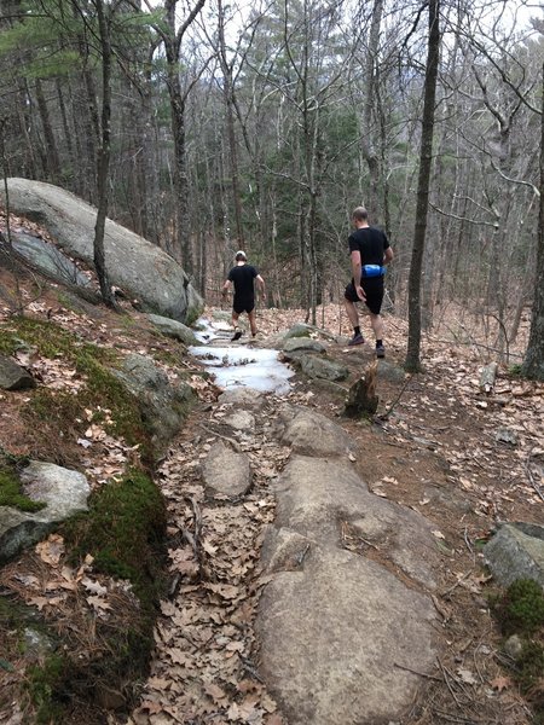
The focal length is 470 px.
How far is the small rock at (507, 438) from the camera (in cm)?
602.7
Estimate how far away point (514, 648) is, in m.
2.994
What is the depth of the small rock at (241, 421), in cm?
583.2
